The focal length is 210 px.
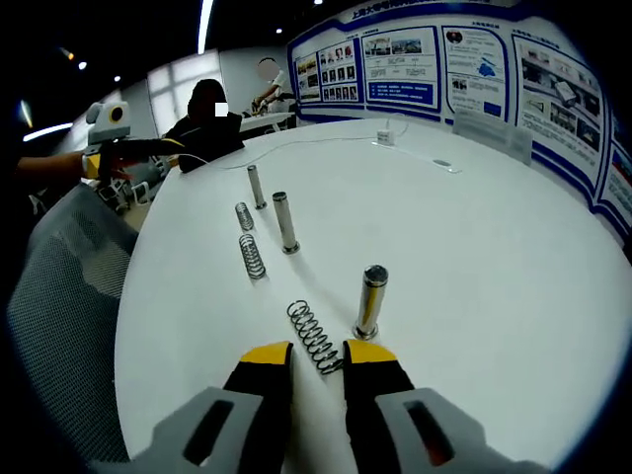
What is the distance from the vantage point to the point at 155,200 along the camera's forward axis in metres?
0.372

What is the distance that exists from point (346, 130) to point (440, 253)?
645 millimetres

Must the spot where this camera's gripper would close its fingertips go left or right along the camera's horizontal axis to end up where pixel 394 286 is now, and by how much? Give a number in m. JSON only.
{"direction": "right", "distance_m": 0.054}

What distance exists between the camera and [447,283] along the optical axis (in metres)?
0.147

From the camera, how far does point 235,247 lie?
0.208m

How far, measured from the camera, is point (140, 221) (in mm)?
1897

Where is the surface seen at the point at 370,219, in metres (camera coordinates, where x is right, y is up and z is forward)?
(0.057, 0.028, 0.225)

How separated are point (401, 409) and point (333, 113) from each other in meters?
3.871

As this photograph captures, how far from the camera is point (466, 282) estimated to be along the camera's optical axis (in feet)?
0.474

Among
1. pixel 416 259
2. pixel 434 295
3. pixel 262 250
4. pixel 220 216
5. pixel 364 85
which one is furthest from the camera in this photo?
pixel 364 85

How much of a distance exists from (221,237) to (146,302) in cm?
11.7

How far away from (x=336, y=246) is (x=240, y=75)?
4867 millimetres

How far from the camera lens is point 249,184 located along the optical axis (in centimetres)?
34.0

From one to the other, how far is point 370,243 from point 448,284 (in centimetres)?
8.3

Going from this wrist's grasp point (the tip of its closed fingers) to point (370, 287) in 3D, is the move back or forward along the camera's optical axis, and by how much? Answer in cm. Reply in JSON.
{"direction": "back", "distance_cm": 3.6}

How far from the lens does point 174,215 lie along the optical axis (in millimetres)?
290

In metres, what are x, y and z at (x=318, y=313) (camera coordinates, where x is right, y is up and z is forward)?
(-0.001, -0.048, 0.142)

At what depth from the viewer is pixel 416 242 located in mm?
190

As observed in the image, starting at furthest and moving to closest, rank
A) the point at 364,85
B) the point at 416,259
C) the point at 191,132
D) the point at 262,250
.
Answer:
1. the point at 364,85
2. the point at 191,132
3. the point at 262,250
4. the point at 416,259

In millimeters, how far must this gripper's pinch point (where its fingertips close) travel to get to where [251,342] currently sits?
51

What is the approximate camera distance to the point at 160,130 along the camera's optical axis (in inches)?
112.13

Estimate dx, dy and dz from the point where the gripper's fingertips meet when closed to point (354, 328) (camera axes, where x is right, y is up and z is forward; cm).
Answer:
(1.9, 0.6, 0.4)

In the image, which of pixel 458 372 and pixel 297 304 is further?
pixel 297 304

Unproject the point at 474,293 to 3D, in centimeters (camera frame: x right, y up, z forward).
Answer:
(12.9, -4.1, 13.5)

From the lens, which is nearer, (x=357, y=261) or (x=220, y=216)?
(x=357, y=261)

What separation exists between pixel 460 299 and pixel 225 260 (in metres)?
0.216

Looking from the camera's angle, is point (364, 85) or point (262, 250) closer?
point (262, 250)
